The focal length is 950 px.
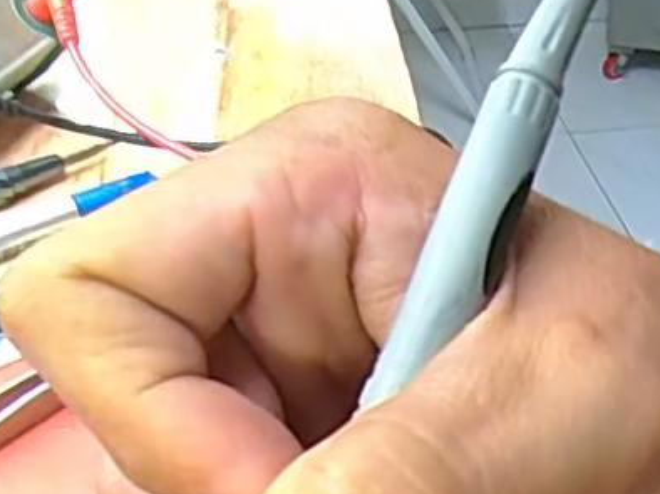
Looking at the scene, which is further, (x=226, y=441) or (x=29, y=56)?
(x=29, y=56)

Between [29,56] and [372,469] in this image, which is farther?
[29,56]

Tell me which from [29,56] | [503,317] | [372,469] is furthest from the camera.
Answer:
[29,56]

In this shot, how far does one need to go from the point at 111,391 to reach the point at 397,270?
0.130 ft

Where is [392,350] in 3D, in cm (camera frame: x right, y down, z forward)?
(0.8, 1.3, 12.0)

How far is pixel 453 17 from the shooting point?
239.2 cm

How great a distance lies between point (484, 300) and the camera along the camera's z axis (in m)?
0.120

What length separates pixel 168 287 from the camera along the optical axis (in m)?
0.120

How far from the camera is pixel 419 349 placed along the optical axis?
118 mm

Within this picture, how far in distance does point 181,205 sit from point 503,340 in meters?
0.044

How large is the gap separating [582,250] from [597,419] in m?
0.033

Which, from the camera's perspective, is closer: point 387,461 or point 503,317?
point 387,461

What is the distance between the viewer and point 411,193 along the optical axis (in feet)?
0.422

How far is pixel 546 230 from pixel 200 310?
5.0 cm

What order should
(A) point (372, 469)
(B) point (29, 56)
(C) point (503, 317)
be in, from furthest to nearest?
(B) point (29, 56) > (C) point (503, 317) > (A) point (372, 469)

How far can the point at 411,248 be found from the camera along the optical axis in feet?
0.418

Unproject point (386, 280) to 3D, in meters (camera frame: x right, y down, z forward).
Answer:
(0.008, 0.005, 0.128)

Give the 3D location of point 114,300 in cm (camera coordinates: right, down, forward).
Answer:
(-2.6, 0.6, 11.7)

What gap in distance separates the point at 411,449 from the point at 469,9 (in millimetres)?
2394

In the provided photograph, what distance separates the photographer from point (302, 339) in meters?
0.133

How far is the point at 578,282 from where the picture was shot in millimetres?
127

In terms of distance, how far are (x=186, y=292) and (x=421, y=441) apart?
0.124 ft

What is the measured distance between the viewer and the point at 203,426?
0.113 meters
